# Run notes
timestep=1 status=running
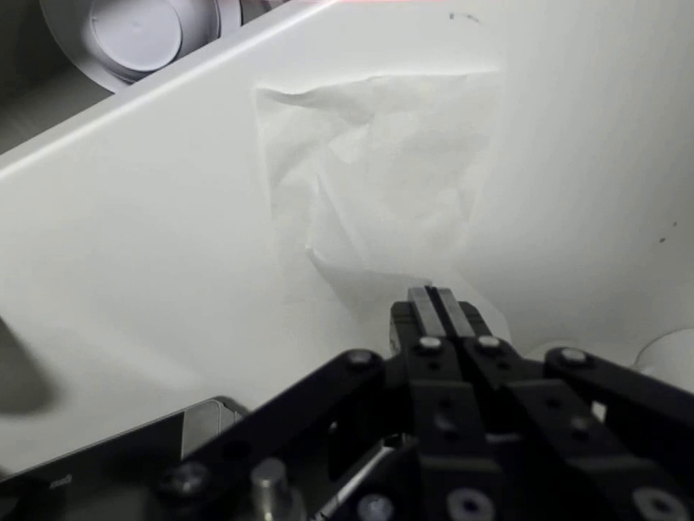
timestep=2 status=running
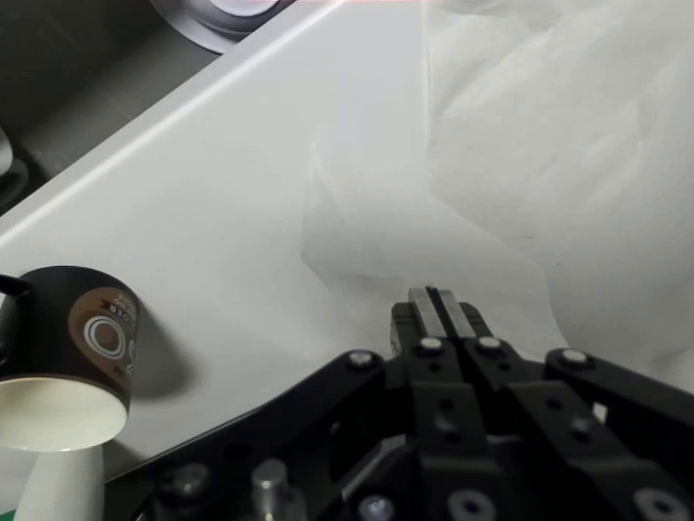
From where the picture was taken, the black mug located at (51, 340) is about 28.3 cm away.
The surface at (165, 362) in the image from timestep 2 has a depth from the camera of 42.1 cm.
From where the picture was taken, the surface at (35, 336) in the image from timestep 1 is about 39.9 cm away.
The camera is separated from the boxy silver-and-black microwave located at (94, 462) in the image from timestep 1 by 50.1 cm.
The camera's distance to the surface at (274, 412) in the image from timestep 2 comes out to 10.0 cm.
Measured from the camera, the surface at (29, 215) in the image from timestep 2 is 30.0 cm away.
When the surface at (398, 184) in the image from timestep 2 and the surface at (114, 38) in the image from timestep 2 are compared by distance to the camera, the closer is the surface at (398, 184) in the image from timestep 2.
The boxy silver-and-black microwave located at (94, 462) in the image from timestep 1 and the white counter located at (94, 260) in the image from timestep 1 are 26.2 cm apart.
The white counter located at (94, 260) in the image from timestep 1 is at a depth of 35.9 cm.
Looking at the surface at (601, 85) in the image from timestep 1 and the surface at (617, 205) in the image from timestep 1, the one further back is the surface at (617, 205) in the image from timestep 1.
